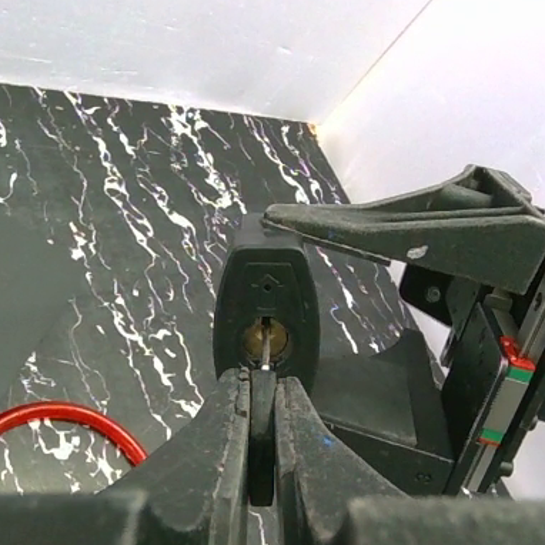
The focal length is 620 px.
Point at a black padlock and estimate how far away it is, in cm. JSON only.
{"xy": [267, 310], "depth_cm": 16.8}
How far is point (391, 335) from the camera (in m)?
0.801
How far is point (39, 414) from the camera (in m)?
0.474
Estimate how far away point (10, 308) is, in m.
0.486
